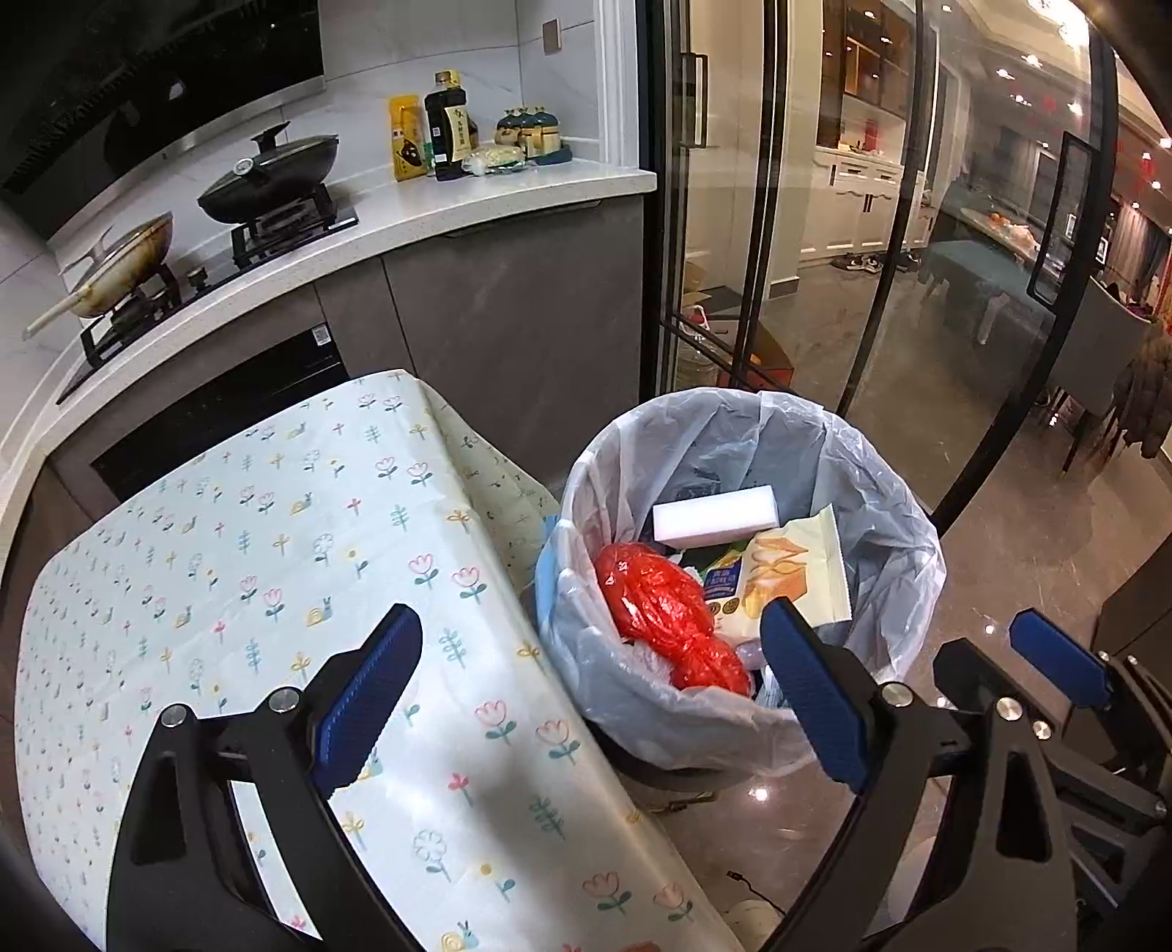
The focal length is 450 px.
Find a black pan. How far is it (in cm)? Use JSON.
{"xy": [278, 176], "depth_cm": 53.0}
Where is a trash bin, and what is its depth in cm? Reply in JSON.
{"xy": [705, 441], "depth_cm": 35.7}
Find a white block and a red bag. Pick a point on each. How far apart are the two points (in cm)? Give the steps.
White block: at (710, 520), depth: about 35.0 cm
Red bag: at (657, 606), depth: about 30.6 cm
Gap across the image: about 7.5 cm
Depth gap = 35.0 - 30.6 = 4.4 cm
Total distance = sqrt(gap across the image^2 + depth gap^2) = sqrt(7.5^2 + 4.4^2) = 8.7 cm
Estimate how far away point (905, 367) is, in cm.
53.1
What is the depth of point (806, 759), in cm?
21.6
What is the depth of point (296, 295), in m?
0.561
